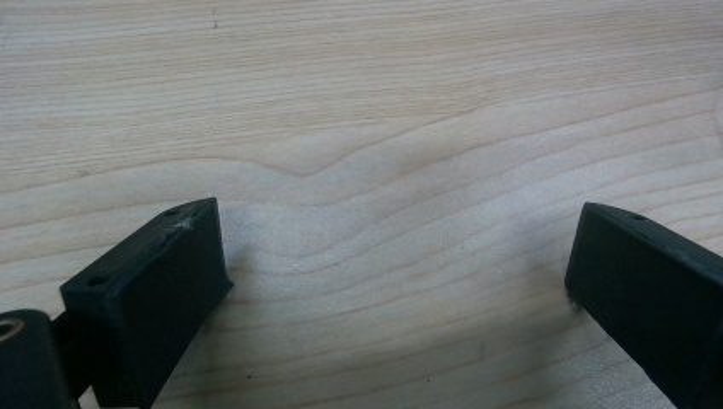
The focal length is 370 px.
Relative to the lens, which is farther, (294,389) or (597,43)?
(597,43)

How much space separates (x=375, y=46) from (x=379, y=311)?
94 millimetres

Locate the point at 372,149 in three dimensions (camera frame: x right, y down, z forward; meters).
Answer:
(0.003, -0.018, 0.119)

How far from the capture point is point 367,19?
14.1 cm

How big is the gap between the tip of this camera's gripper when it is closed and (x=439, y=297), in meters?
0.025

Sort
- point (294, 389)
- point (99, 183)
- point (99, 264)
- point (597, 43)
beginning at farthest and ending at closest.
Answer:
point (597, 43)
point (99, 183)
point (294, 389)
point (99, 264)

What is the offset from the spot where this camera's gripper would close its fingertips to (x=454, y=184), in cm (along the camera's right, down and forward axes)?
(1.9, -1.4, 0.0)

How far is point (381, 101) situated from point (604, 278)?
0.273ft

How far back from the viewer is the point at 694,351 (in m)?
0.058

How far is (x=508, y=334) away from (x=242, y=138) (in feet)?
0.323

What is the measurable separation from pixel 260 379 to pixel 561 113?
123mm

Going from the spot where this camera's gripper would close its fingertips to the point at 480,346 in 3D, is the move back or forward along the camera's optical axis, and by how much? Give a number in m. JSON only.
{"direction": "back", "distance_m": 0.017}

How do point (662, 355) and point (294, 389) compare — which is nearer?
point (662, 355)

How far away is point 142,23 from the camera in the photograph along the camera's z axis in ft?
0.465

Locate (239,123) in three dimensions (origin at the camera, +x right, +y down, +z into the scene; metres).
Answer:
(-0.041, -0.027, 0.123)

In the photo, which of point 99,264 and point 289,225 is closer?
point 99,264

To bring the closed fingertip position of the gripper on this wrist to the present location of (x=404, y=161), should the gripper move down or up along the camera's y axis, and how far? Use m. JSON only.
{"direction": "up", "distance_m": 0.021}

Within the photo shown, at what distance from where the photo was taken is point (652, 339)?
0.066 meters

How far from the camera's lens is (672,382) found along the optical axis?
2.48 inches

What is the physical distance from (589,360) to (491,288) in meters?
0.029

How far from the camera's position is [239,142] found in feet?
0.395

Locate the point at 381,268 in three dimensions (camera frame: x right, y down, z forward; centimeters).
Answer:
(0.5, 1.8, 10.4)

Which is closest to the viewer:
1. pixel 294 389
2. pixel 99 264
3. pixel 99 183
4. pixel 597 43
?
pixel 99 264

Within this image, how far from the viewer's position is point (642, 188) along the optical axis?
0.370ft

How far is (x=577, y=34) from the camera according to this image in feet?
0.450

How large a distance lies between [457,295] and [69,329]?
0.084 m

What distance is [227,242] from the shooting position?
0.353ft
